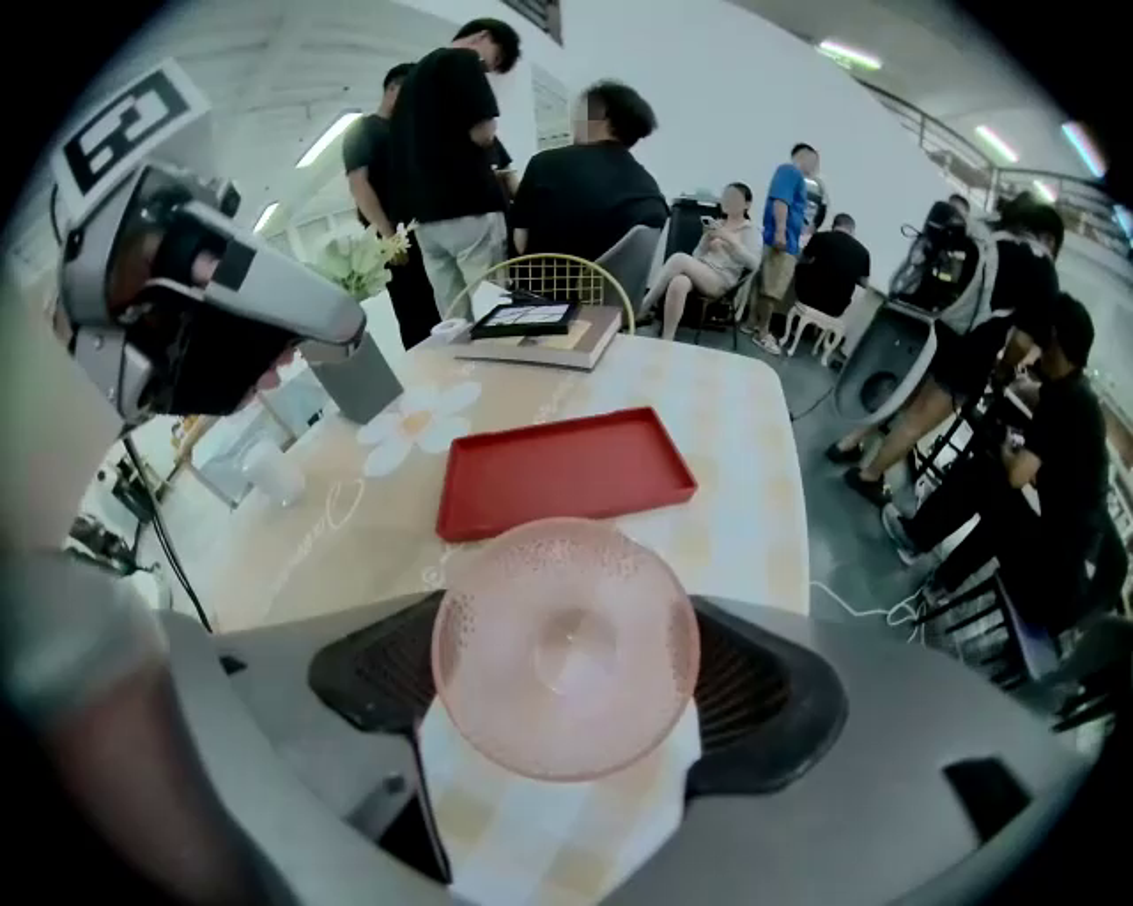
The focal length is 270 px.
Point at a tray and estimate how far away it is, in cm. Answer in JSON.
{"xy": [563, 471], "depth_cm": 22.2}
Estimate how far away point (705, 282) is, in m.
1.318
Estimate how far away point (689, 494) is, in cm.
18.9
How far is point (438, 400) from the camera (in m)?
0.326
